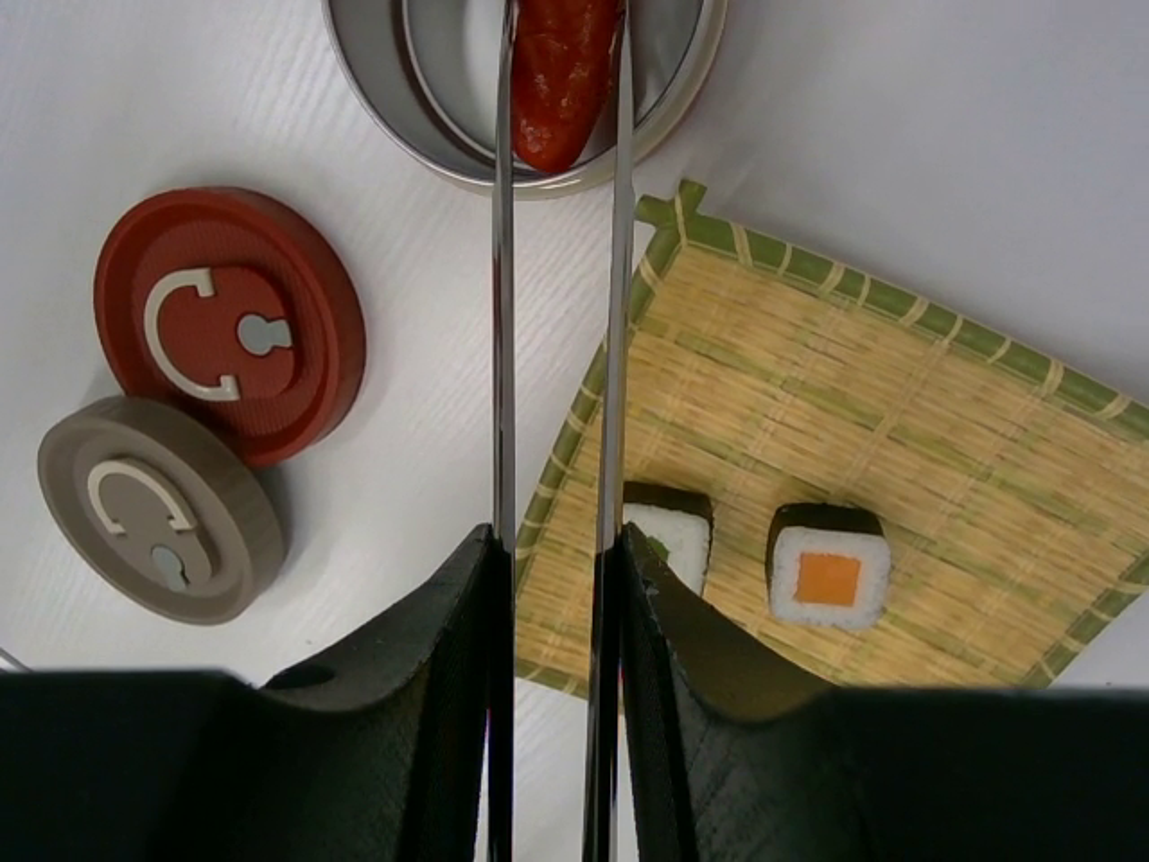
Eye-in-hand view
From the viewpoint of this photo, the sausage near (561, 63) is 7.7in away.
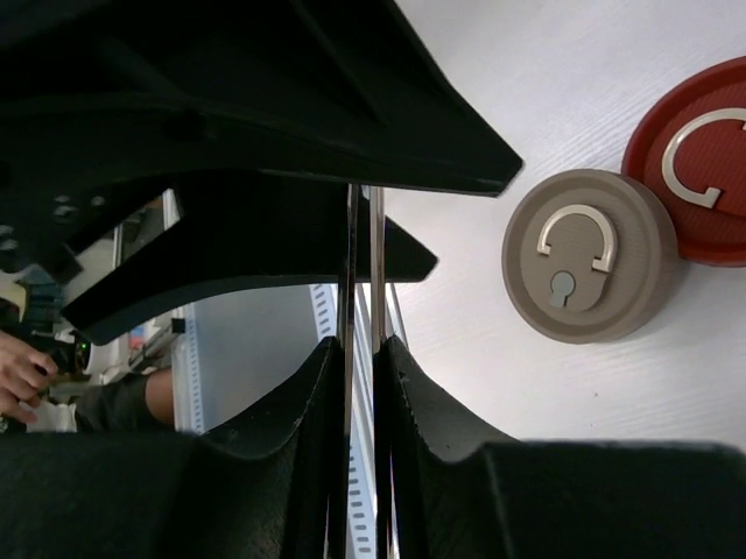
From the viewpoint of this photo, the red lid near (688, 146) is 10.5in away.
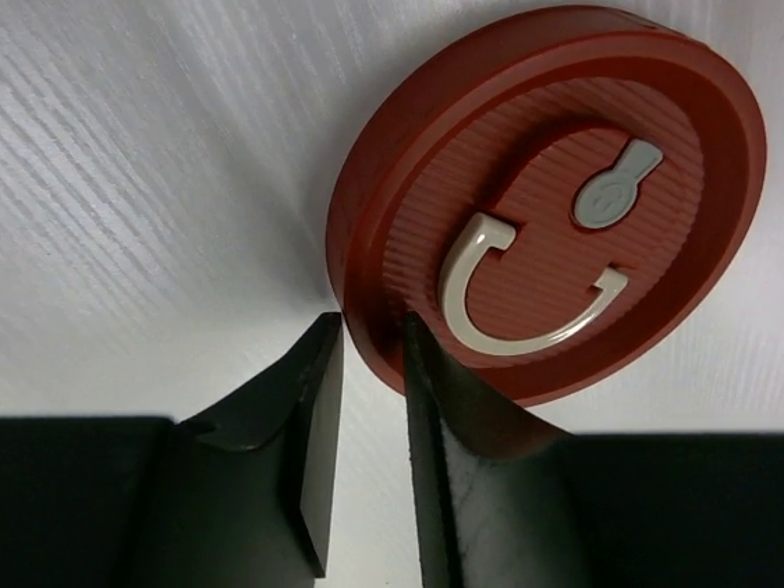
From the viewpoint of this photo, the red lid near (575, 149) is 4.8in away.
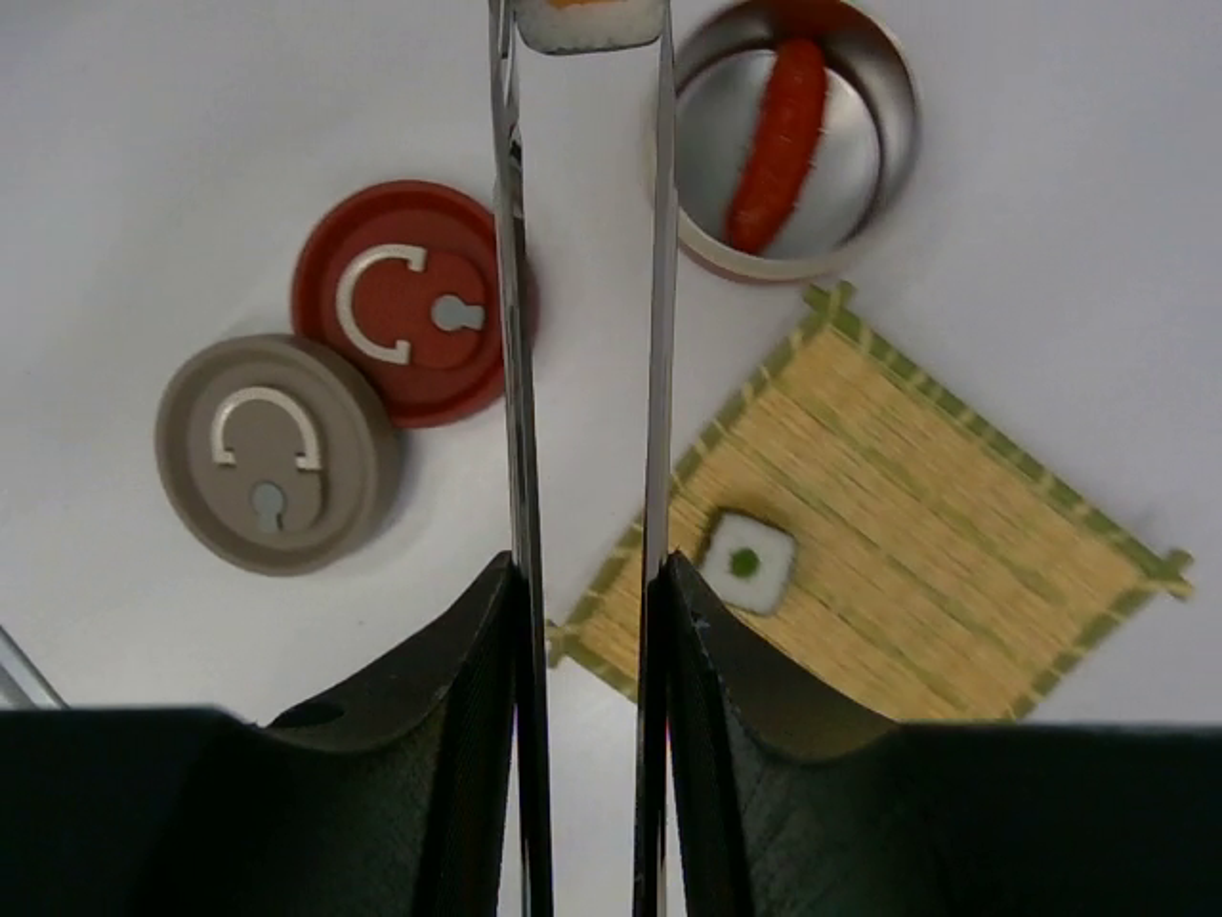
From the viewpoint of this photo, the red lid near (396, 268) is 13.8in away.
